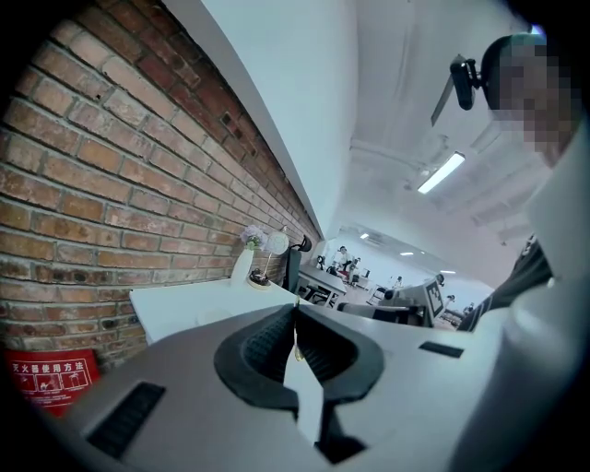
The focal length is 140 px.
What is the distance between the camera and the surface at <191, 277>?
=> Roughly 0.487 m.
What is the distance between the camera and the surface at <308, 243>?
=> Roughly 1.463 m.
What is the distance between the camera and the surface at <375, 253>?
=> Roughly 4.496 m.
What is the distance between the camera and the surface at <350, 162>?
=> Roughly 2.742 m.
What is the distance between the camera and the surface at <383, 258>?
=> Roughly 4.412 m.
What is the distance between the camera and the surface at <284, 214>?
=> Roughly 1.094 m.
